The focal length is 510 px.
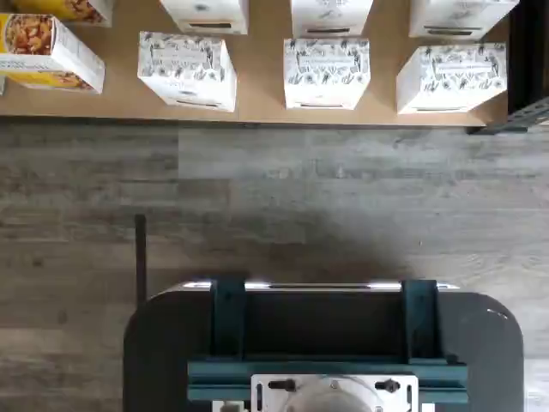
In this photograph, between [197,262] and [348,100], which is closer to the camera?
[348,100]

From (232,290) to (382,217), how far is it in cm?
45.0

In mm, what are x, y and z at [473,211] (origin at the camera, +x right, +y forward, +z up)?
(363, 987, 7)

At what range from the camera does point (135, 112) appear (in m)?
0.934

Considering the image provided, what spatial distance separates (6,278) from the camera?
1007 millimetres

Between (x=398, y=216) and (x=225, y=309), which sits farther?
(x=398, y=216)

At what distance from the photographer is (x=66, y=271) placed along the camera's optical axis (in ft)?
3.296

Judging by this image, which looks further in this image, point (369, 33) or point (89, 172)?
point (89, 172)

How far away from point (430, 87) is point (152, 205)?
55.7 cm

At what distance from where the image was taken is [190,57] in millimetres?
744

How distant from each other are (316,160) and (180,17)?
350mm

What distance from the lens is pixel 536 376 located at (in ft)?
3.206

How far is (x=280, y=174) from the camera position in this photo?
99.8 centimetres

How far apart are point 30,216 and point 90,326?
0.242 meters

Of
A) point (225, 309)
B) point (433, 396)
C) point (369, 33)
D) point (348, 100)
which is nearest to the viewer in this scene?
point (433, 396)

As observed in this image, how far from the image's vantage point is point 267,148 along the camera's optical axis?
39.35 inches

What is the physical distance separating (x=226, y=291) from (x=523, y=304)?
0.633 metres

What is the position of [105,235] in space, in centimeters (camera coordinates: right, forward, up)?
(-34.2, 100.4, -3.9)

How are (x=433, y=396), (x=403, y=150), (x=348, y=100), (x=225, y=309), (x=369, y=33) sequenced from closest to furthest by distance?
(x=433, y=396) < (x=225, y=309) < (x=348, y=100) < (x=369, y=33) < (x=403, y=150)

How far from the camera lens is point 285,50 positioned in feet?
2.444

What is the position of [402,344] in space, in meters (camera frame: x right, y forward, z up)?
(0.145, 0.621, -0.154)

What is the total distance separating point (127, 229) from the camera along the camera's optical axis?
1.003 meters

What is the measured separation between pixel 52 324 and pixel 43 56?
1.714 ft
